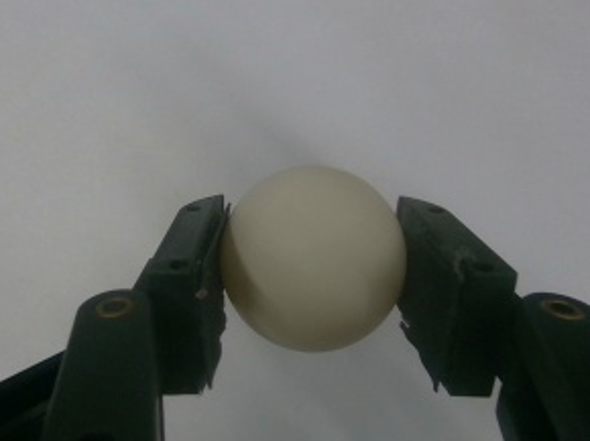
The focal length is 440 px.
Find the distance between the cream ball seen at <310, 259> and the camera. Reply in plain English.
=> Measured from the camera, the cream ball seen at <310, 259> is 3.3 inches away.
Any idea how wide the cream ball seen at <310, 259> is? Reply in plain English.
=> The span of the cream ball seen at <310, 259> from edge to edge is 1.5 inches.
